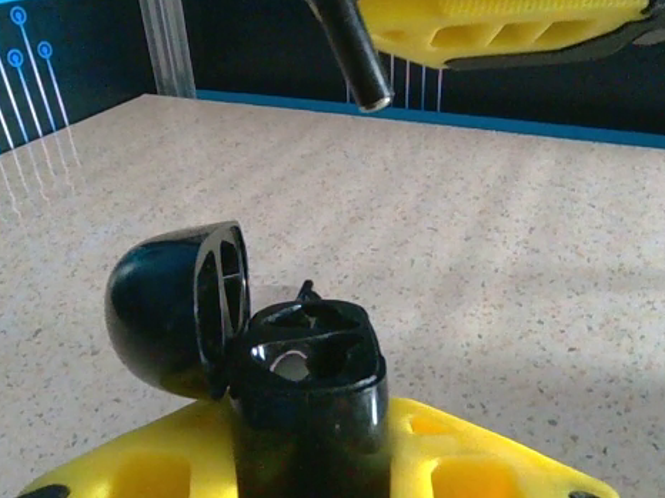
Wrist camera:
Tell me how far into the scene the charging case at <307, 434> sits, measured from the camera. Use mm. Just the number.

62

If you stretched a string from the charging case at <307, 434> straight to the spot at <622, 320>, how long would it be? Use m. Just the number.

0.281

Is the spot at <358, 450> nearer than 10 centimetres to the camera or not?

yes

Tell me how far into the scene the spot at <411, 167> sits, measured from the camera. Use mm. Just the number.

474

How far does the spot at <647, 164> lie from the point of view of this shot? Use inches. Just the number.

17.9

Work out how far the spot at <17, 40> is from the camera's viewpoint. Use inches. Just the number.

21.6

